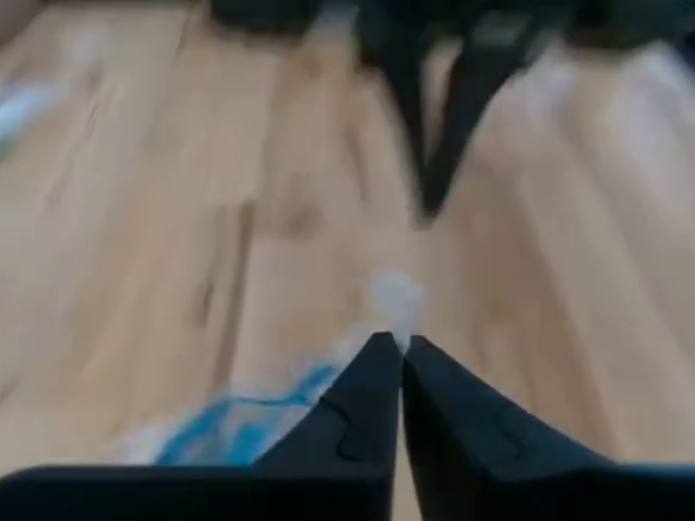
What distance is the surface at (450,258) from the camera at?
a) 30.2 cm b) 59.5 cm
a
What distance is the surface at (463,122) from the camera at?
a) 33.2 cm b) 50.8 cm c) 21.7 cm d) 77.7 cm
c
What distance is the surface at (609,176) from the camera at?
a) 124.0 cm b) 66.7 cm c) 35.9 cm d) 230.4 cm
c
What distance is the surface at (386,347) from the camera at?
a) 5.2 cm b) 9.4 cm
b
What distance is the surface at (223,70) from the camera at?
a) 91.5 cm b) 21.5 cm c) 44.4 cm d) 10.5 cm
c
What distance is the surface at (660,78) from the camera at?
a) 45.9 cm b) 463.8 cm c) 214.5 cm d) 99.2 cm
a
